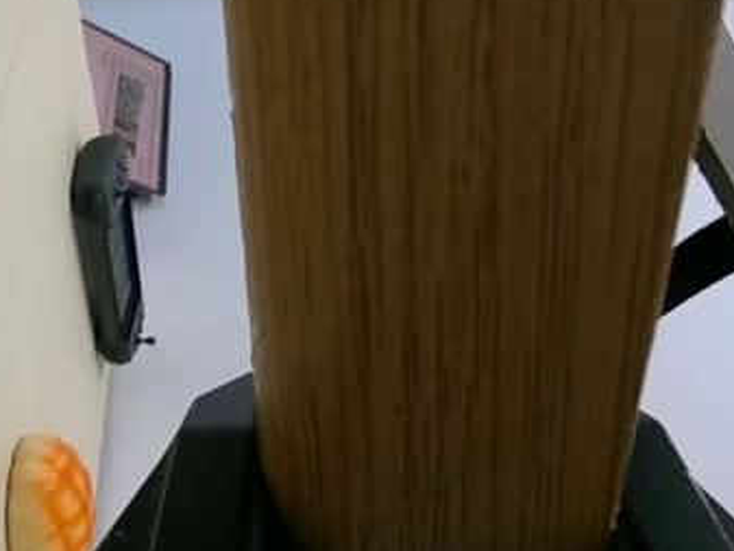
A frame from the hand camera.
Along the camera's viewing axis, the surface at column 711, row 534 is 6.7 cm out.
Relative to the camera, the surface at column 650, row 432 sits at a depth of 7.8 cm.
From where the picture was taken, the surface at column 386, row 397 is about 6.2 cm away.
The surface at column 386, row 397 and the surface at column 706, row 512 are 2.9 cm apart.
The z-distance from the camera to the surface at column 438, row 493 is 6.5 cm.
